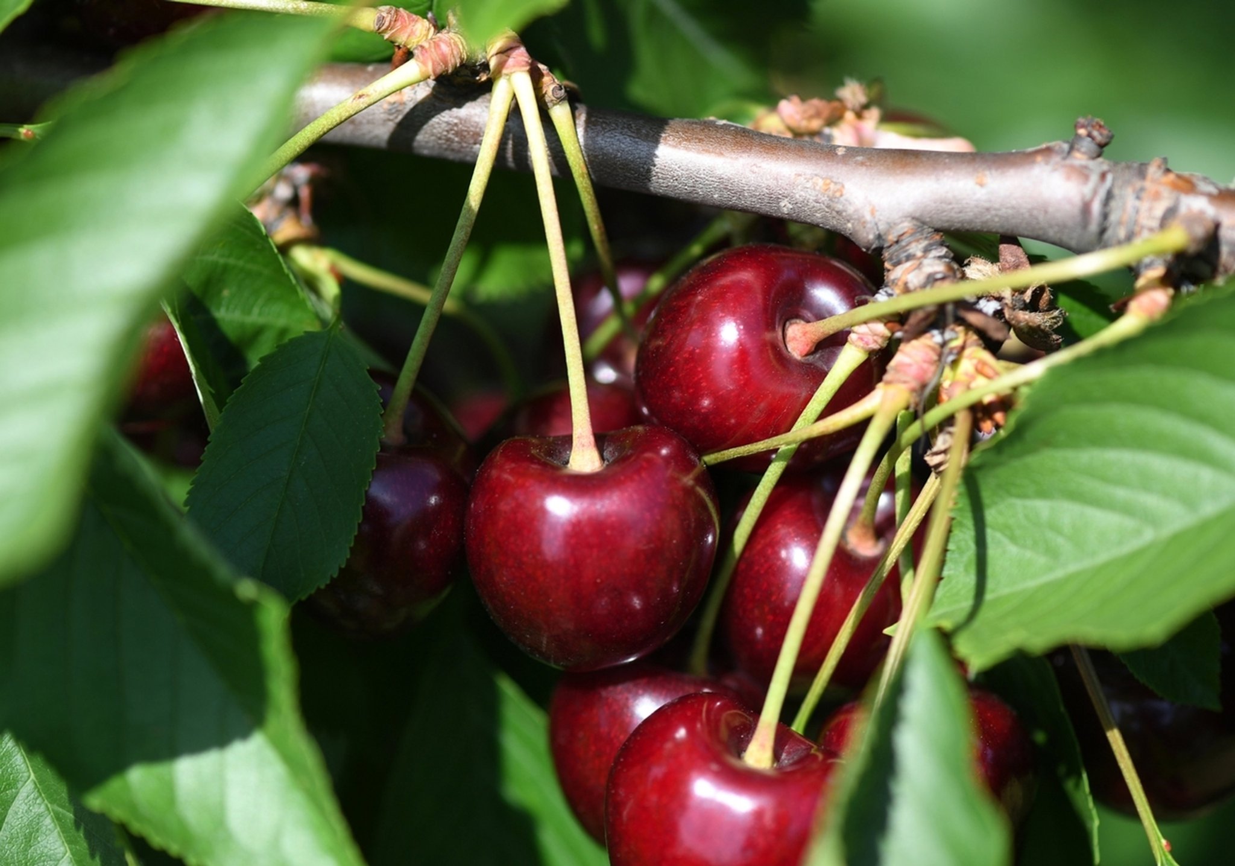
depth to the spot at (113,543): 139 millimeters
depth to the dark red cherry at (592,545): 154 millimeters
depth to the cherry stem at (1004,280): 147 millimeters
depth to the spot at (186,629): 139 millimeters
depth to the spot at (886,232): 170 millimeters
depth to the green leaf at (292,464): 162 millimeters
